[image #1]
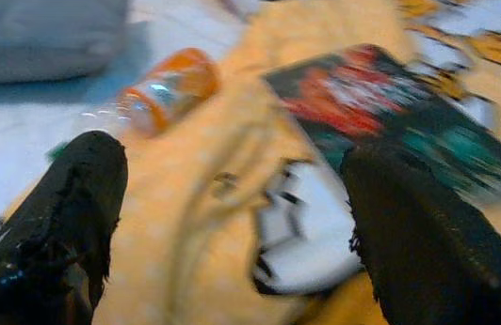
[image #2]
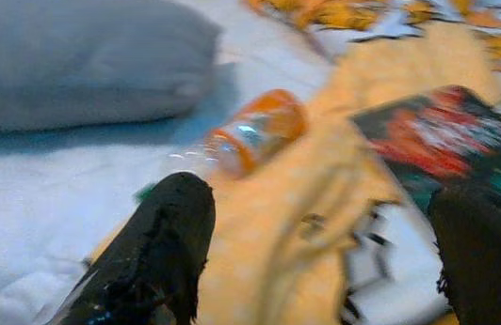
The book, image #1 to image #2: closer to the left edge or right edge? right edge
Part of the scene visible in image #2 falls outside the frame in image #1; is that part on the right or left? left
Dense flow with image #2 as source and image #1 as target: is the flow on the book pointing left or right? left
